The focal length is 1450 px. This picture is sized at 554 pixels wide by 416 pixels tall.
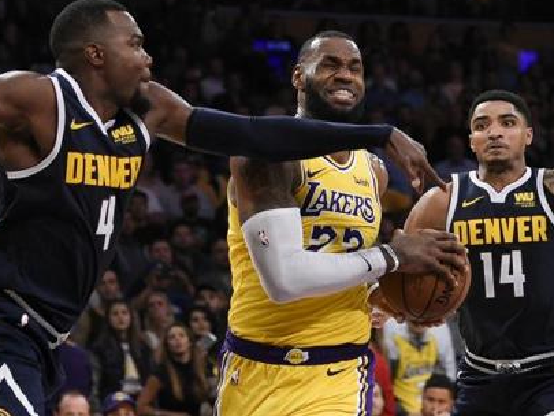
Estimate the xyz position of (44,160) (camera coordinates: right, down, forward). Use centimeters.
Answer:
(-72, -15, 447)

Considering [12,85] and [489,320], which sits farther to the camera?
[489,320]

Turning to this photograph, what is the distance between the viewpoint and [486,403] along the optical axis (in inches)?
251

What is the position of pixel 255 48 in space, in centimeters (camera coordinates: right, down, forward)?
(-25, -179, 1633)

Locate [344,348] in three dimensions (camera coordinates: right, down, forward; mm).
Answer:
(245, 513, 5300)

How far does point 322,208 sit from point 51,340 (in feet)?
3.87

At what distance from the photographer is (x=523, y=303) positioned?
637 cm

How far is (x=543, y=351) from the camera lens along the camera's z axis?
6.33m

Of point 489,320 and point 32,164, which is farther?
point 489,320

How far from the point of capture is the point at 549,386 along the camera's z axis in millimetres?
6276

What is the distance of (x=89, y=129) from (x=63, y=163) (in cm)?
16

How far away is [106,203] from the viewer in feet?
15.1

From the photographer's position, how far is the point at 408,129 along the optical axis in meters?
15.2

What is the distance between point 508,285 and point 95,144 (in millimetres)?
2502

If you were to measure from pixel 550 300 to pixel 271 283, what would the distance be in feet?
5.79

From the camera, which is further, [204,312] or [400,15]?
[400,15]

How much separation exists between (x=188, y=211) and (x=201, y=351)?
2674 millimetres

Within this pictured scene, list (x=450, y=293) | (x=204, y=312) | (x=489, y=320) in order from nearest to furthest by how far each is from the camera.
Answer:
(x=450, y=293), (x=489, y=320), (x=204, y=312)

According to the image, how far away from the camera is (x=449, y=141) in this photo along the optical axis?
14760 mm

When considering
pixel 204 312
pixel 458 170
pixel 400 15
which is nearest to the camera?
pixel 204 312

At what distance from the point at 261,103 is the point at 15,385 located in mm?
10957

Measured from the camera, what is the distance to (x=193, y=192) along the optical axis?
13.0 metres

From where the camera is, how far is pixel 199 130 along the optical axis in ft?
15.8
